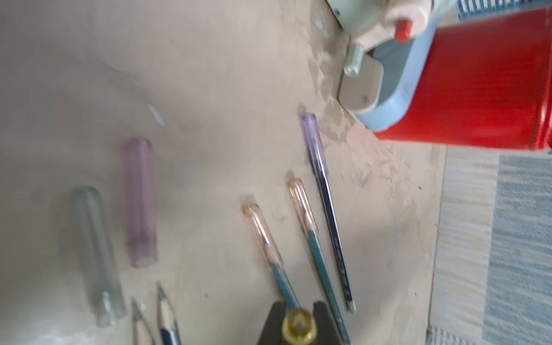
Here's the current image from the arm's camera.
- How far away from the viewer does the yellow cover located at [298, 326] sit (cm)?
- The yellow cover located at [298, 326] appears at a camera distance of 8.4 cm.
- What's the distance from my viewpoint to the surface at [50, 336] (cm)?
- Looking through the camera, the surface at [50, 336] is about 10.4 cm away.
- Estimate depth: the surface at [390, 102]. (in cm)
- The depth of the surface at [390, 102] is 19.5 cm.
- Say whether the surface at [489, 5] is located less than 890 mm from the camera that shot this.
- yes
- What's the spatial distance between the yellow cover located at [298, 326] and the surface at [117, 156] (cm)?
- Between the yellow cover located at [298, 326] and the surface at [117, 156], the distance is 8.8 cm.
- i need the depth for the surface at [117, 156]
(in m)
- The surface at [117, 156] is at a depth of 0.112 m.
